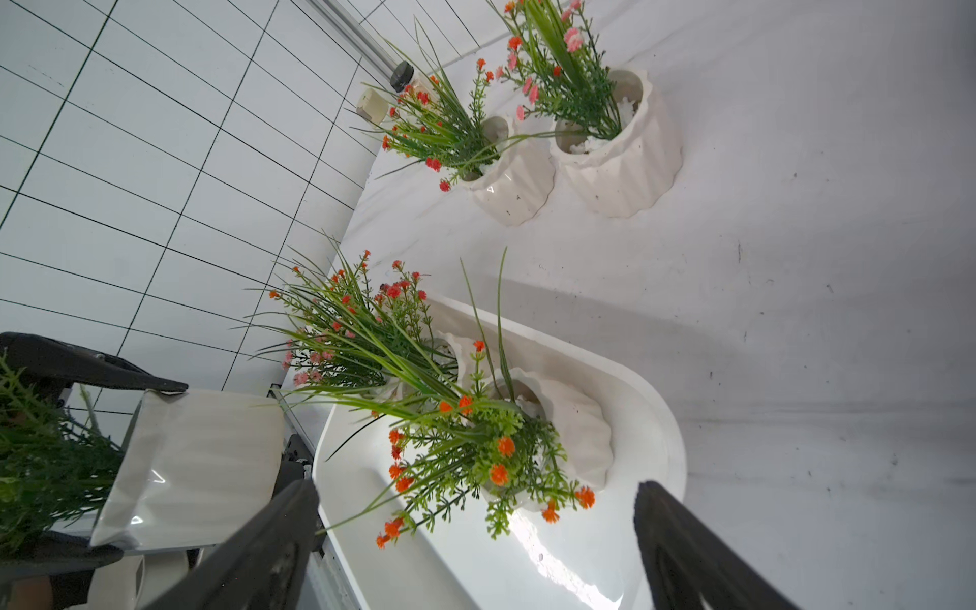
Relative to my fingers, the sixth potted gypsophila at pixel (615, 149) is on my right.
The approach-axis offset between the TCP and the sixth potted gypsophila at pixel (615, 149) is 21.5 centimetres.
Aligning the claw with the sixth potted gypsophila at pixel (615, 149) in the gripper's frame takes 10.3 centimetres to the right and 7.1 centimetres up.
